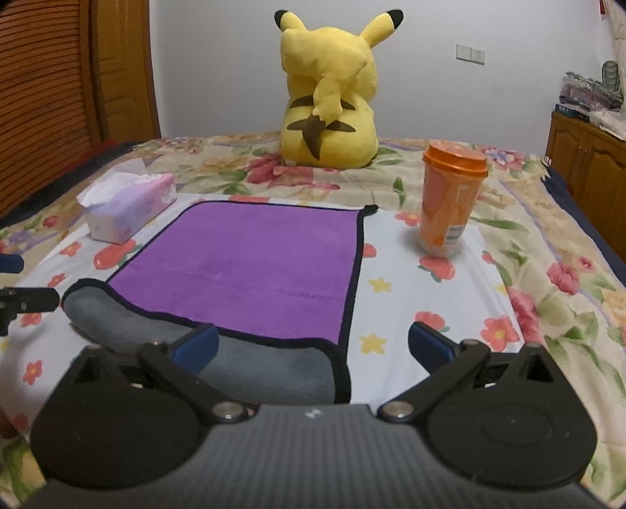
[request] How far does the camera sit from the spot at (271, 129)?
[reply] 162.5 centimeters
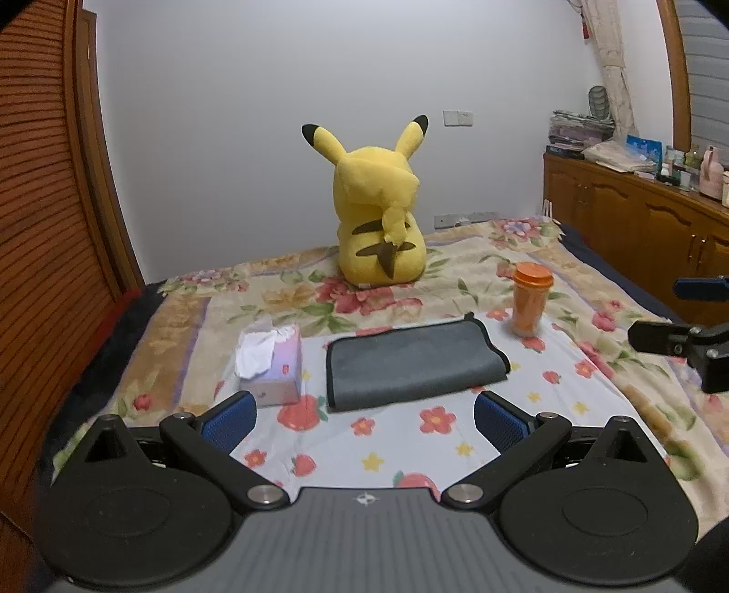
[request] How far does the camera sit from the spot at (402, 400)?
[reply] 51.6 centimeters
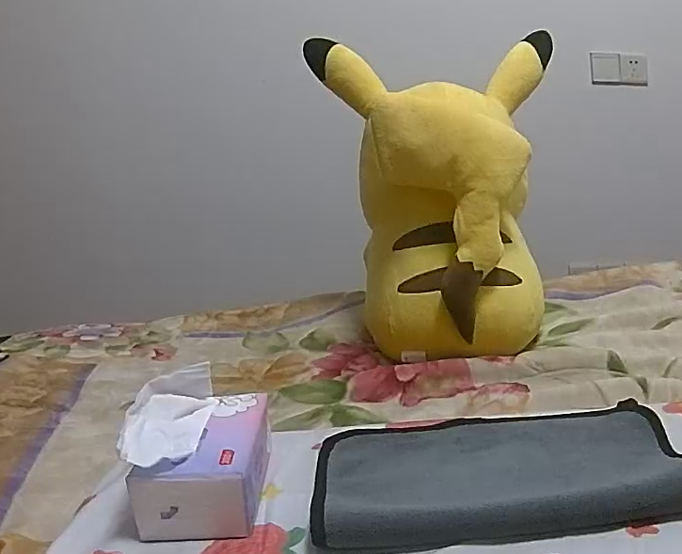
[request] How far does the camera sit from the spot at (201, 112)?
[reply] 181.9 centimeters
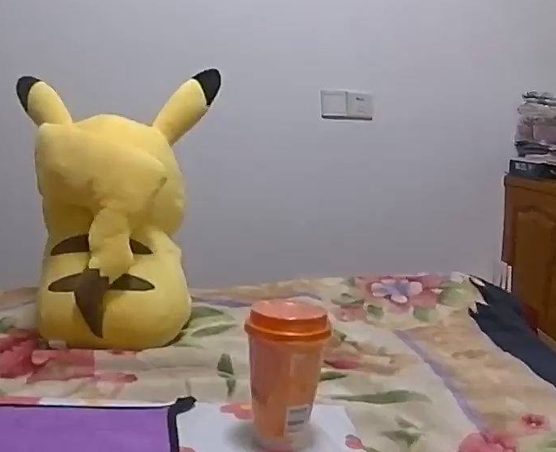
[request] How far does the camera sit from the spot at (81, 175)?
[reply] 80.6 centimeters
